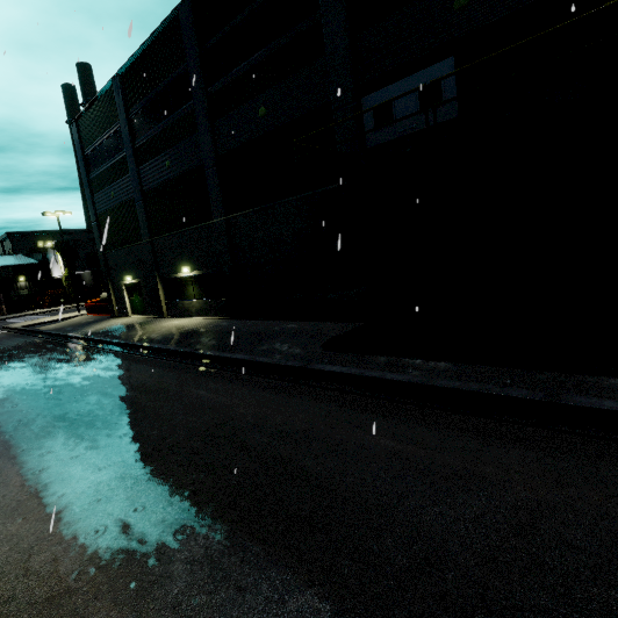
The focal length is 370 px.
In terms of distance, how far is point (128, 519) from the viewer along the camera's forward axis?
15.0 feet

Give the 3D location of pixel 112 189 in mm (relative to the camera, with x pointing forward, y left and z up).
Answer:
(25815, 14010, 8432)

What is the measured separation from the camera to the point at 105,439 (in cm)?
698

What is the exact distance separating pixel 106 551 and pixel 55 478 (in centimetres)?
248

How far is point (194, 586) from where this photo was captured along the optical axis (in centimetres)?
350

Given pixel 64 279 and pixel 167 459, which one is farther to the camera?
pixel 64 279

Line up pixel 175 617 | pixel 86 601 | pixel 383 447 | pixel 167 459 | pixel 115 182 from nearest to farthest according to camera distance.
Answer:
pixel 175 617 → pixel 86 601 → pixel 383 447 → pixel 167 459 → pixel 115 182

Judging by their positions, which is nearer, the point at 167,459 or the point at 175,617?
the point at 175,617

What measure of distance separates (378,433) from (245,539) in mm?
2645

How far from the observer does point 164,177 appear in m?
21.1

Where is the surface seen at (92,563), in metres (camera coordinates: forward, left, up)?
(3.92, 2.33, -2.74)

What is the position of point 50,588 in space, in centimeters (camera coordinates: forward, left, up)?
(367, 261, -281)

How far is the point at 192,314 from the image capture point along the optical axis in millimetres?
22134

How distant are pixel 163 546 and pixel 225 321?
15365 millimetres

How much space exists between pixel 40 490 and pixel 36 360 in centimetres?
1313

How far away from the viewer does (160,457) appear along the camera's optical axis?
604 cm

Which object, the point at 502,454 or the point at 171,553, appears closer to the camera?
the point at 171,553

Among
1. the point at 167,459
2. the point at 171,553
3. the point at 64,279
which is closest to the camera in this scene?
the point at 171,553

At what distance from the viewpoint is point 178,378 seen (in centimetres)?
1041

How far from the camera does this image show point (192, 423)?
7211 mm

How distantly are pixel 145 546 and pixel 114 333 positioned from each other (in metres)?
20.2

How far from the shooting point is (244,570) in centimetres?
361

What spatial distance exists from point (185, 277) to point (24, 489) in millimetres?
17427
